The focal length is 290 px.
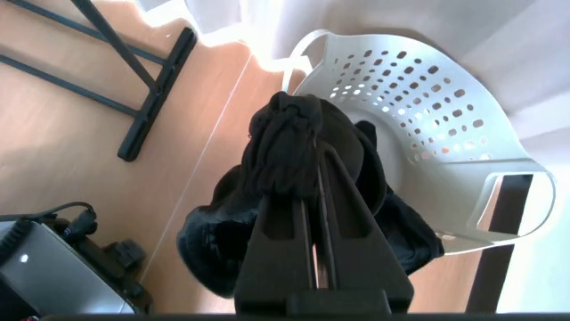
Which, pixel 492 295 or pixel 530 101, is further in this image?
pixel 492 295

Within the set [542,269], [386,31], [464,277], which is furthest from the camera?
[464,277]

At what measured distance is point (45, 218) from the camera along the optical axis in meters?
0.511

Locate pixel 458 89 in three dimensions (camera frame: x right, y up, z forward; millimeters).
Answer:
(338, 140, 562)

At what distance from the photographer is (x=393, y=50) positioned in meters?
0.556

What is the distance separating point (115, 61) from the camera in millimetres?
807

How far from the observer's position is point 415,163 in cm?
73.9

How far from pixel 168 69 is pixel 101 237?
0.468m

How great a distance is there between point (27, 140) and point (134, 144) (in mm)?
288

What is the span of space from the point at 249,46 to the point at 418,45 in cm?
48.3

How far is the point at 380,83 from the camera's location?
2.166 ft

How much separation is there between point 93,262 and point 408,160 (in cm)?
73.6

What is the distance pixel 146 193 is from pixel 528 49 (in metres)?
0.844

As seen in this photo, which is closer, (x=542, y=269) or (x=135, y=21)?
(x=542, y=269)

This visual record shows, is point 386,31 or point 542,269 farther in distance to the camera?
point 542,269

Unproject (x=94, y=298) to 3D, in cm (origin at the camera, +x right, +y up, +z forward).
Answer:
(-32.3, -23.3, 48.9)

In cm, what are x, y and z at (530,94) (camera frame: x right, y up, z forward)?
(45.6, 12.3, 53.5)

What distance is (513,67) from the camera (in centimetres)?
49.8

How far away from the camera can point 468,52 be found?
510mm

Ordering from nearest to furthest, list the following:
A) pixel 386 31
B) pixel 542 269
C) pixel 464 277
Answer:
1. pixel 386 31
2. pixel 542 269
3. pixel 464 277

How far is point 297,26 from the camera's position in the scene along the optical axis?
2.175 ft

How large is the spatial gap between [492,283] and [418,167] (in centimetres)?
36.0

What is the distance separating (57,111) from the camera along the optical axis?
0.773 metres
